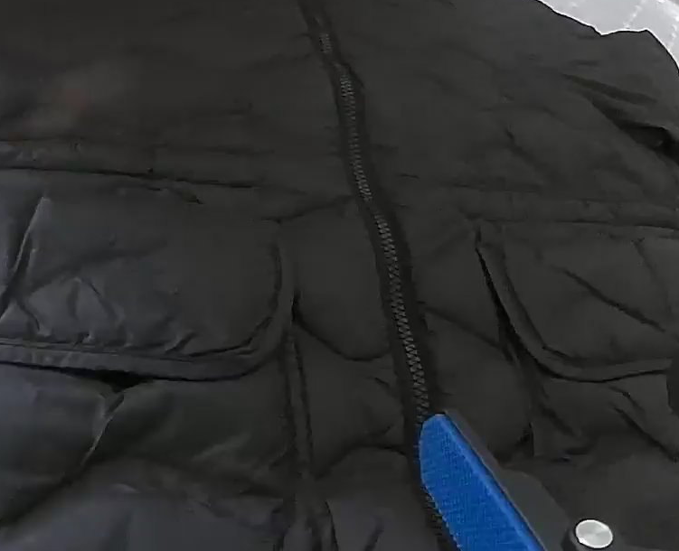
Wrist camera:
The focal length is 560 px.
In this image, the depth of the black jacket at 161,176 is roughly 25cm.
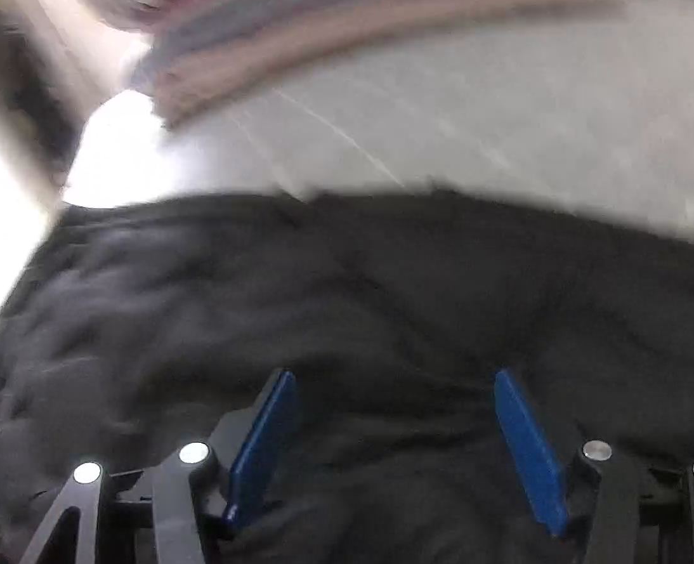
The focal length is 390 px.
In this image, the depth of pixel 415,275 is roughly 21cm.
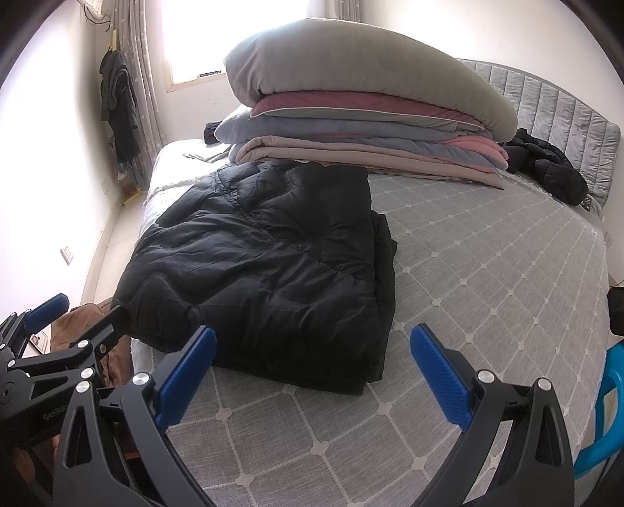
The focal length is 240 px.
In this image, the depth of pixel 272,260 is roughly 20cm.
